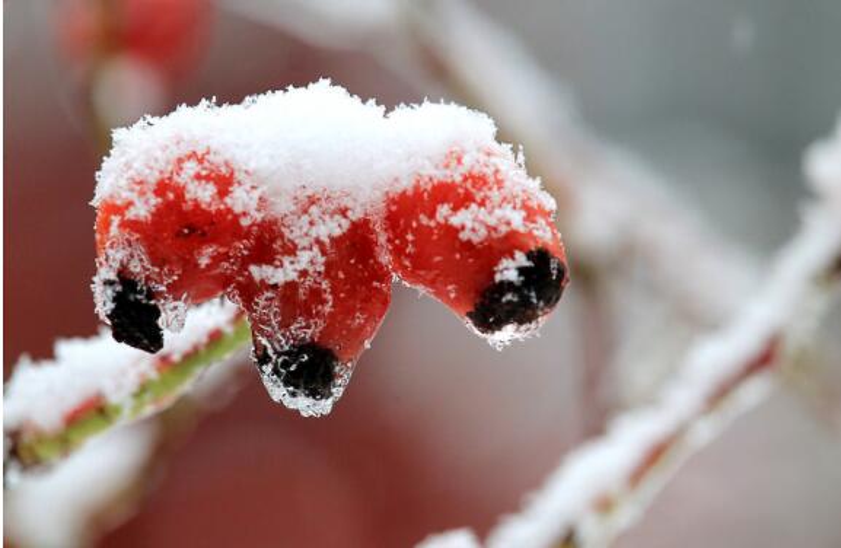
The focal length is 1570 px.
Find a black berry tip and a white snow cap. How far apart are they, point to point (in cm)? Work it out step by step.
Black berry tip: at (521, 293), depth ≈ 8.8 cm
White snow cap: at (300, 142), depth ≈ 9.0 cm
Offset in the image plane ≈ 1.5 cm
Depth offset = 9.0 - 8.8 = 0.2 cm
Straight-line distance = √(offset in the image plane² + depth offset²) = √(1.5² + 0.2²) = 1.5 cm
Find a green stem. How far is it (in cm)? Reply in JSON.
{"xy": [131, 405], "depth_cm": 11.0}
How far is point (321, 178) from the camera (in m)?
0.09
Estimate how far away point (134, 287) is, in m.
0.09
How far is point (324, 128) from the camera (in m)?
0.09
